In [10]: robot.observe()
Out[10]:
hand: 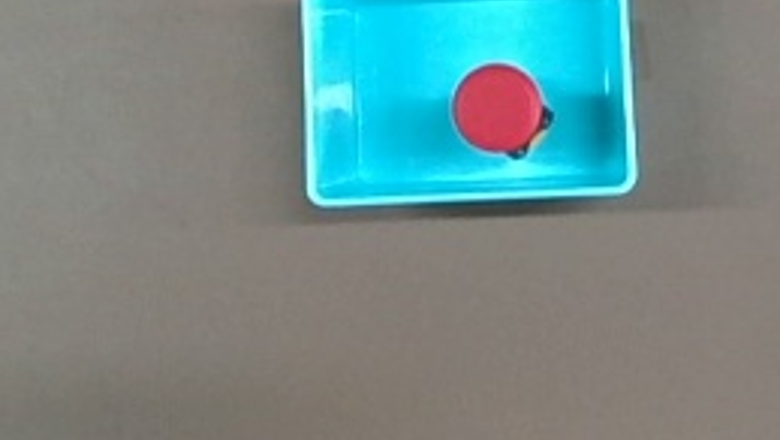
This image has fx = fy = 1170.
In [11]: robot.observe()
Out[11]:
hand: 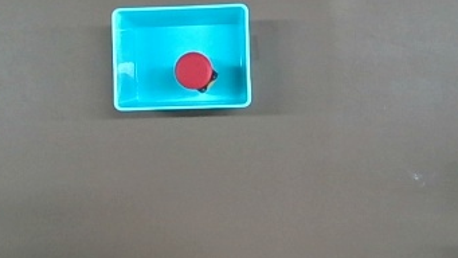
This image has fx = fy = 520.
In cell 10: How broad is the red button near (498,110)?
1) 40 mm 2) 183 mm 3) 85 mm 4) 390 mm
1)
